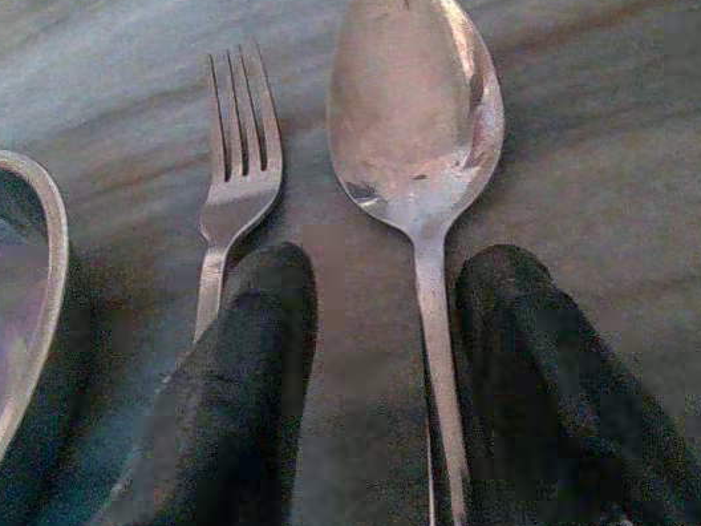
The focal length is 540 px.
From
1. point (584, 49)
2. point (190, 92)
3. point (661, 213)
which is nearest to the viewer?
point (661, 213)

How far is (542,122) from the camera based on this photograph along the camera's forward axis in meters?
0.11

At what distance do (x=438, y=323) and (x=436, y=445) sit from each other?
20mm

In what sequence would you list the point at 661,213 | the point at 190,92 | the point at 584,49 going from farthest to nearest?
the point at 190,92 → the point at 584,49 → the point at 661,213

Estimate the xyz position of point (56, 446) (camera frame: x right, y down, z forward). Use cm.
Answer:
(-6.2, 3.9, 11.3)

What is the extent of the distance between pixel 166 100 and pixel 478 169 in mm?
108

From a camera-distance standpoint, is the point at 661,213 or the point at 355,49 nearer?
the point at 661,213

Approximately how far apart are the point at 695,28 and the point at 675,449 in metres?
0.09

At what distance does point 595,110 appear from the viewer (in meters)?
0.11

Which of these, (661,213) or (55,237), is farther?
(55,237)

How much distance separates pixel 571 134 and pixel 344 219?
0.05m

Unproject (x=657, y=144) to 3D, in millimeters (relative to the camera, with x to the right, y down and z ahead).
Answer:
(57, -22, 99)

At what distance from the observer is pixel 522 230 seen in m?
0.10

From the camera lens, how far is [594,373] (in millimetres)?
69

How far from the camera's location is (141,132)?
0.16 metres

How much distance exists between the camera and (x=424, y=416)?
8.9 centimetres

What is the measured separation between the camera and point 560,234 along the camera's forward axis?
3.78 inches

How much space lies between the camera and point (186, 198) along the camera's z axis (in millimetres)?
140

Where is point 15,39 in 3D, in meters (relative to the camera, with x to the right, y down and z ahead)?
(-0.155, -0.103, 0.241)

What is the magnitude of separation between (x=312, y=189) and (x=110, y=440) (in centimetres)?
6.9

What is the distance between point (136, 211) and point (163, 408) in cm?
9.8

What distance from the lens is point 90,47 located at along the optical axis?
20.8cm

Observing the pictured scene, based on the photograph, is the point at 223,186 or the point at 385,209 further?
the point at 223,186
